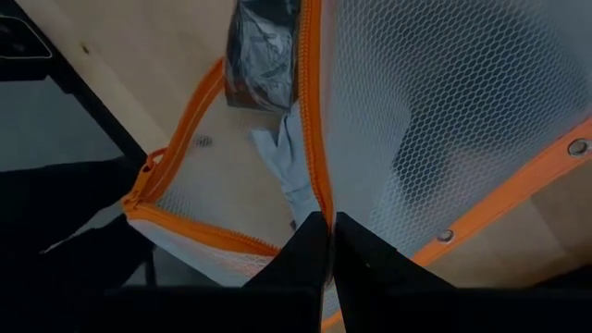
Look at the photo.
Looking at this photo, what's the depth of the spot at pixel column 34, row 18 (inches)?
About 10.4 in from the camera.

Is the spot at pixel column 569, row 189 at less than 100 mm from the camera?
no

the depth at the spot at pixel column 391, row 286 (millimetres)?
The camera is 56 mm from the spot at pixel column 391, row 286.

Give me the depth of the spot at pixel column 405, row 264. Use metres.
Roughly 0.065 m from the viewpoint.

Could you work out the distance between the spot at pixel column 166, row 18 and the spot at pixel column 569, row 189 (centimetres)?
I'd say 33.9 cm.

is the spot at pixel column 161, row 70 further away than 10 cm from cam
yes

